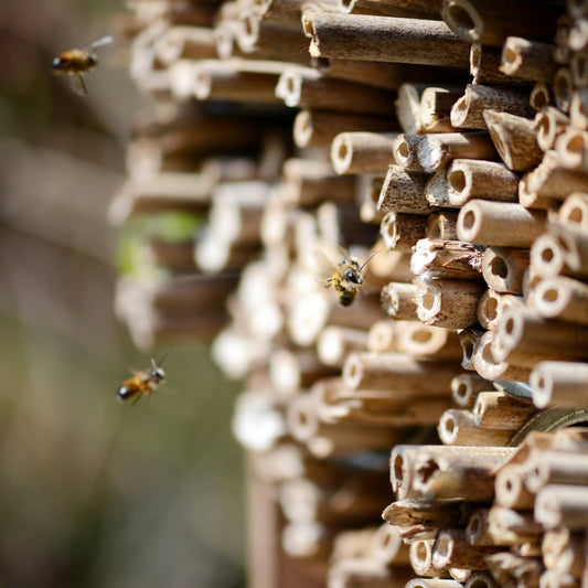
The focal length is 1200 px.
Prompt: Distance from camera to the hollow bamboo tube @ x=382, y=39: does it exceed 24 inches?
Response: No.

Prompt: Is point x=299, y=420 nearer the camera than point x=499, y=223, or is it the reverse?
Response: Point x=499, y=223.

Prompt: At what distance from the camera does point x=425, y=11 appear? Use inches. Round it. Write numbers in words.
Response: Eleven inches.

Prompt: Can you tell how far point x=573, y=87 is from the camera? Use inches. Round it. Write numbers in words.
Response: Nine inches.

